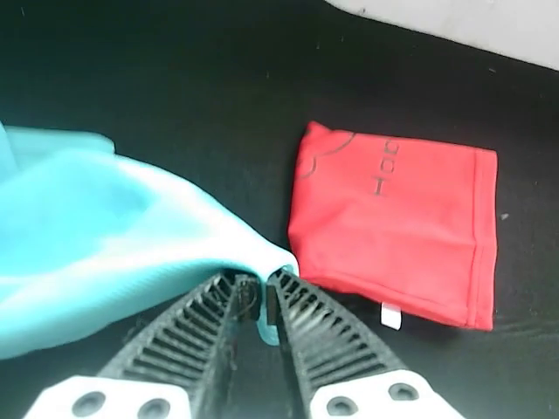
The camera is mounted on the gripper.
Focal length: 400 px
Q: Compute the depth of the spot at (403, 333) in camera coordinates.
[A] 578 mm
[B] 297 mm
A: [B] 297 mm
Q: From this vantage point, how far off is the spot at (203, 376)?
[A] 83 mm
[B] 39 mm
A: [A] 83 mm
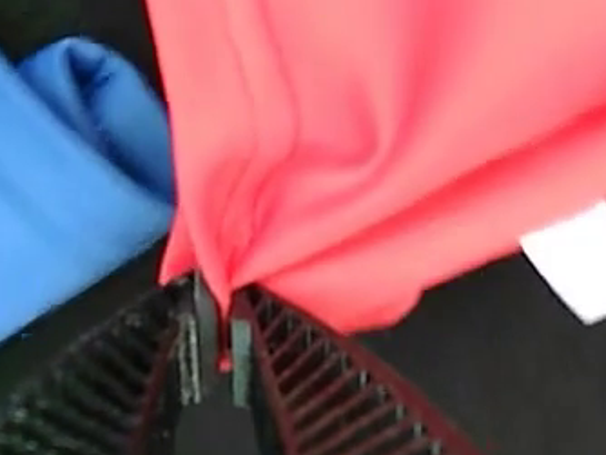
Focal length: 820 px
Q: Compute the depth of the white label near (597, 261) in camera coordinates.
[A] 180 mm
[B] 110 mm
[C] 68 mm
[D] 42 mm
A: [A] 180 mm
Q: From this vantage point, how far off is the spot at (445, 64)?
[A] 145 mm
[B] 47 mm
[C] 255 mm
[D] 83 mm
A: [A] 145 mm
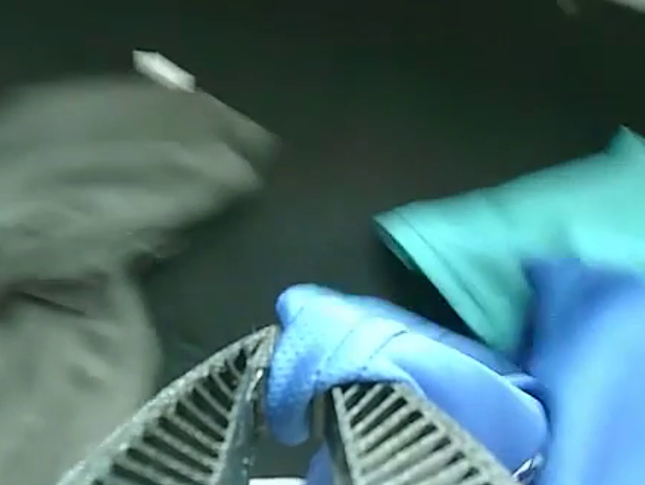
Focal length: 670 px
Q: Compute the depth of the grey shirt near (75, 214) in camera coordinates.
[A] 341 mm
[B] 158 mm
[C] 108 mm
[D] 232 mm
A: [A] 341 mm
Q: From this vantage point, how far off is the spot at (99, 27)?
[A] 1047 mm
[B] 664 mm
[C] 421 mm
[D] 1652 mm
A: [C] 421 mm
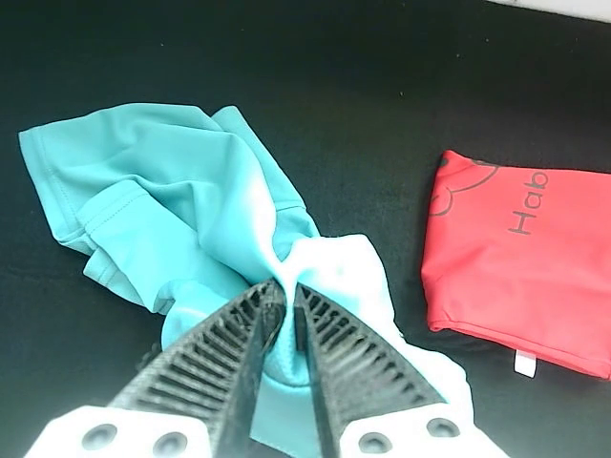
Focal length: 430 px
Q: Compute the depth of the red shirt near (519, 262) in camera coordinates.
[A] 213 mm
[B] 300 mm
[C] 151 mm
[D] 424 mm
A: [B] 300 mm
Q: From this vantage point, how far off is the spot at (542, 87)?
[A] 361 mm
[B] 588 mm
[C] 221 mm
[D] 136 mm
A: [A] 361 mm
